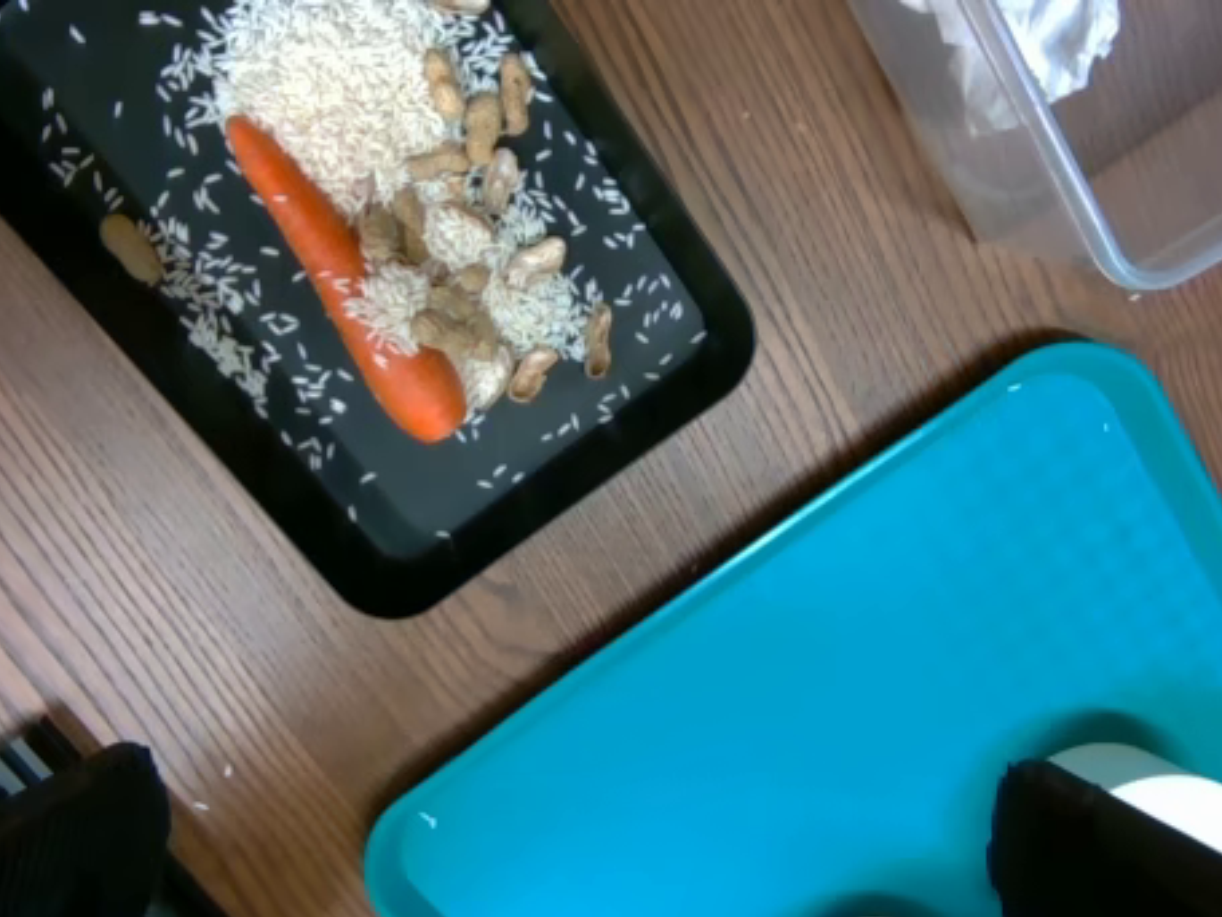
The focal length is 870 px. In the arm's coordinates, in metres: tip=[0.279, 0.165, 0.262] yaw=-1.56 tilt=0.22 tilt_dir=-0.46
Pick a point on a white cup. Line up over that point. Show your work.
White cup: pixel (1183, 800)
Where the gripper would land: (510, 401)
Offset right in the picture: about 0.283 m
Offset up in the picture: about -0.164 m
Picture right, in the arm's axes = (cos(yaw), sin(yaw)) = (cos(-1.56), sin(-1.56)) = (0.011, -1.000)
Picture up, in the arm's axes = (-sin(yaw), cos(yaw)) = (1.000, 0.011)
Move = offset right * picture right + offset up * picture up = 0.283 * (0.011, -1.000) + (-0.164) * (1.000, 0.011) = (-0.161, -0.285) m
Goal = tip + move = (0.279, 0.165) + (-0.161, -0.285) = (0.118, -0.120) m
Length of the move = sqrt((-0.161)^2 + (-0.285)^2) = 0.327 m
Lined up before the move (within 0.02 m)? 0.327 >= 0.02, so no
